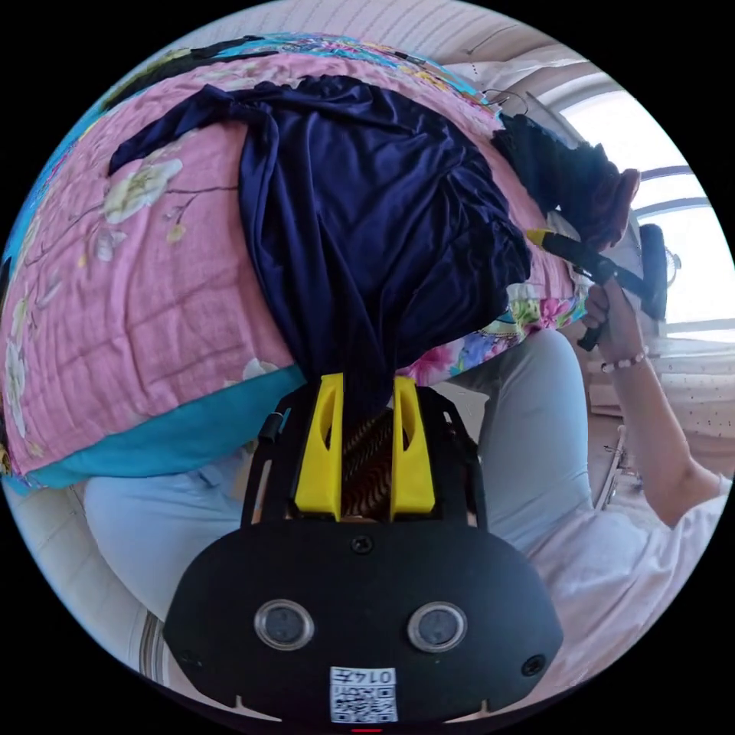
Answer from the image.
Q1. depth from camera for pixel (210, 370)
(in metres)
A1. Looks like 0.148 m.

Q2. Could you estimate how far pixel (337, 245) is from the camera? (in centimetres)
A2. That's 16.4 cm.

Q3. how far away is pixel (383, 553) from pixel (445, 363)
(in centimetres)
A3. Looks like 26.8 cm.

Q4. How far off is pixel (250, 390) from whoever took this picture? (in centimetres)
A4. It's 17.1 cm away.

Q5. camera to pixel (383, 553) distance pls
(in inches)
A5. I'd estimate 1.7 in.

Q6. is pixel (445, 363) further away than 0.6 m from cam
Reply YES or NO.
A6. NO.

